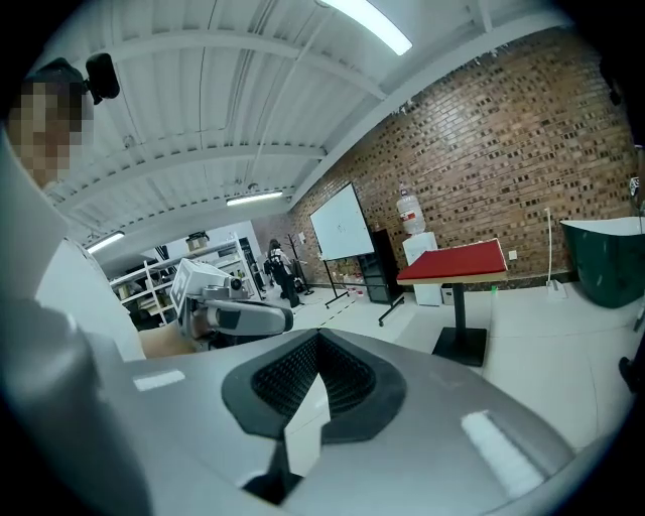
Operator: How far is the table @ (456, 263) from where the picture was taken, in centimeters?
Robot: about 71.7cm
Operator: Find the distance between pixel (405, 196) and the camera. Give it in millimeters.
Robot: about 1574mm
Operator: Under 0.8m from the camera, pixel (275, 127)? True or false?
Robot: false
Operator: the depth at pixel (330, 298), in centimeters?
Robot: about 309.9cm
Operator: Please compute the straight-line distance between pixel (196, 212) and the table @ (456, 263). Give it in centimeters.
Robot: about 423.6cm
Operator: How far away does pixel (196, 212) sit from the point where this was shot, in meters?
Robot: about 2.776m
